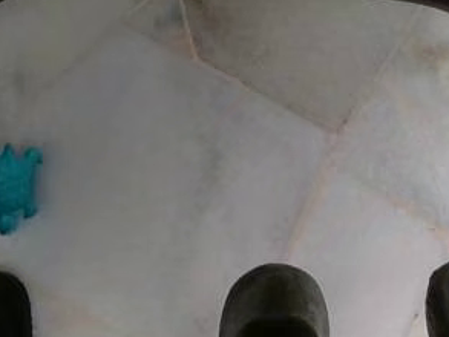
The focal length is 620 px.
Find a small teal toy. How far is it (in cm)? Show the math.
Position in the image: (8, 184)
Edge pixels: (6, 144), (6, 233)
Apparent size = 233 − 144 = 89 px
True size ≈ 9.1 cm
Distance = focal length × true size / apparent size = 620 × 9.1 / 89 = 63.4 cm
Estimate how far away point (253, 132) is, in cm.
64.3
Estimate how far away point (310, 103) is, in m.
0.642
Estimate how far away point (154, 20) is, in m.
0.647
